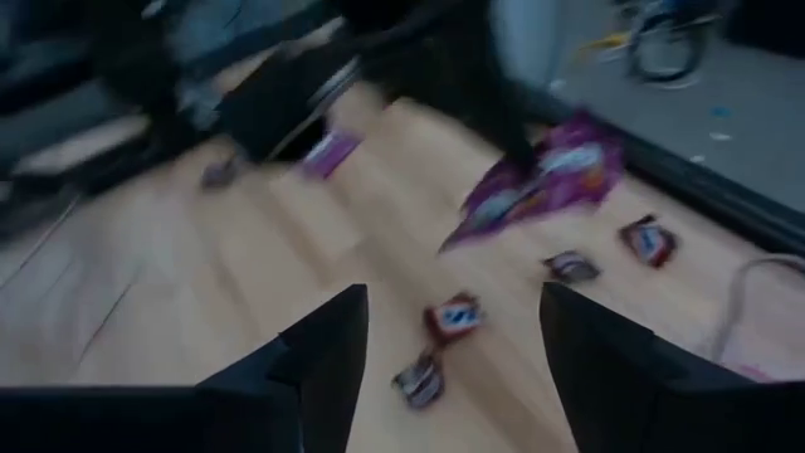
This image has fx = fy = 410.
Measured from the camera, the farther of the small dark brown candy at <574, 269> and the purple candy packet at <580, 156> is the small dark brown candy.
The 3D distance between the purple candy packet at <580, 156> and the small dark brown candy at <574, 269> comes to 19 cm.
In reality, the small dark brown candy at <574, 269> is 3 cm wide.
